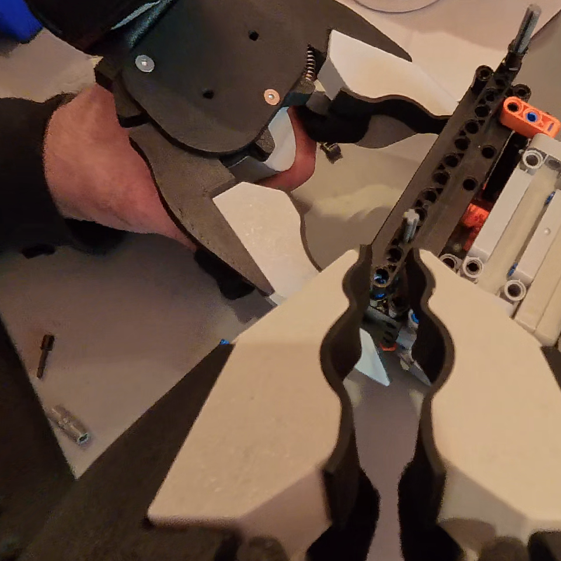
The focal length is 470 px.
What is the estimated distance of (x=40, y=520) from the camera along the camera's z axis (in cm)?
23.9

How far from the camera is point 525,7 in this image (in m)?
0.31

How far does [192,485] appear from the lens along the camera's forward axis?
71 mm

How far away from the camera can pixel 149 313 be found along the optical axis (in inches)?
11.41

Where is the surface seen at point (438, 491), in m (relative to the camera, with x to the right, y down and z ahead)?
(0.024, 0.032, 0.067)

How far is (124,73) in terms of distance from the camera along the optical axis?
0.17 meters

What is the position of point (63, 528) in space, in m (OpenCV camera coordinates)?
(-0.027, 0.033, 0.069)

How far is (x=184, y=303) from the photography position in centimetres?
28.7

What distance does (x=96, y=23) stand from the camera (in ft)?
0.54

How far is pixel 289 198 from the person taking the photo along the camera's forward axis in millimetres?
186

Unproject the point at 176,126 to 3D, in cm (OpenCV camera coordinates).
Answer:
(-3.2, -5.2, 17.6)

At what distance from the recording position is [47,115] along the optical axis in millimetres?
243
